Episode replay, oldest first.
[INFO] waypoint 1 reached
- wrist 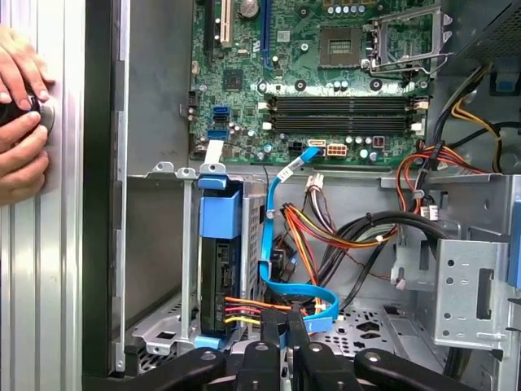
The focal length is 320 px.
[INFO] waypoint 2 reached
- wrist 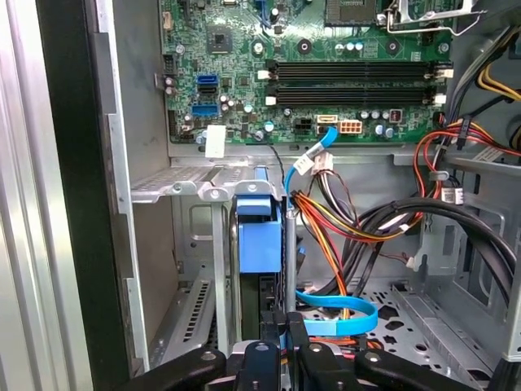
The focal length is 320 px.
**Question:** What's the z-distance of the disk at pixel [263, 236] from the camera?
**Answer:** 16.2 cm

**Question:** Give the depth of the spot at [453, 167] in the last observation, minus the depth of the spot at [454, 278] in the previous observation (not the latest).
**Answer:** 9.3 cm

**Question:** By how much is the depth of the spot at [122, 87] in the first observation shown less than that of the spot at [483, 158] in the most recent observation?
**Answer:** 4.5 cm

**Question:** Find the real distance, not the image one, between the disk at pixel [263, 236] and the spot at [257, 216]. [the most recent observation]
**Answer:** 1.1 cm

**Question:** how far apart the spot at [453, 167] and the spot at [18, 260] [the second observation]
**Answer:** 42.8 cm

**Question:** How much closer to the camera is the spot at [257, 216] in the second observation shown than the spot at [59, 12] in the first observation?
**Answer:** 23.6 cm

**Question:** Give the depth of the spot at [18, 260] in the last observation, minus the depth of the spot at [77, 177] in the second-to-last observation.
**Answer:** -7.3 cm

